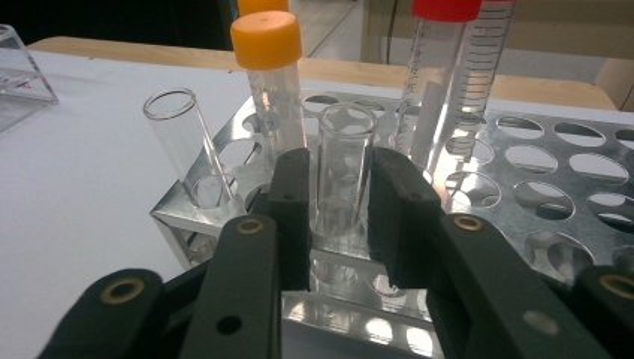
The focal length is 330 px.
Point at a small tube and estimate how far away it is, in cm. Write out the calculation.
Position in the image: (171, 108)
Endpoints: (165, 91), (208, 207)
Size in the image = √((208 - 165)² + (207 - 91)²) = 124 px
Real size ≈ 4.1 cm
Distance from the camera = focal length · real size / size in the image = 330 · 4.1 / 124 = 10.9 cm
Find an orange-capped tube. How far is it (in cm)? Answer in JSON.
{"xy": [265, 32], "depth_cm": 9.1}
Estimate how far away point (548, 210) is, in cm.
10.8
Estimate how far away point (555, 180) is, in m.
0.12
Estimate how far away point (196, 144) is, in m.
0.10
